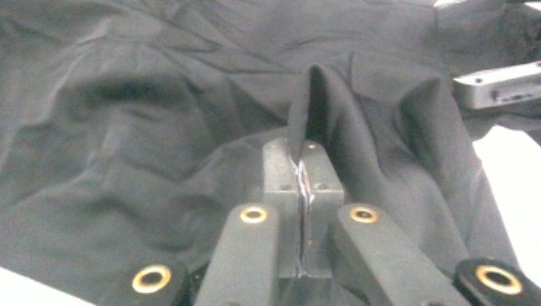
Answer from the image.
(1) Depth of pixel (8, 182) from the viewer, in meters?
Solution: 0.126 meters
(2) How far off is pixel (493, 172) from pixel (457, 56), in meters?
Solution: 0.089 meters
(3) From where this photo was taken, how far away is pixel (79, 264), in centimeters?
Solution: 10.9 centimeters
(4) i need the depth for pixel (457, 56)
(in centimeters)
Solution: 23.6 centimeters
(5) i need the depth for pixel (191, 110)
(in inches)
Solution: 6.8 inches
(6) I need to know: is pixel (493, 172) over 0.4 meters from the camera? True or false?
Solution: False
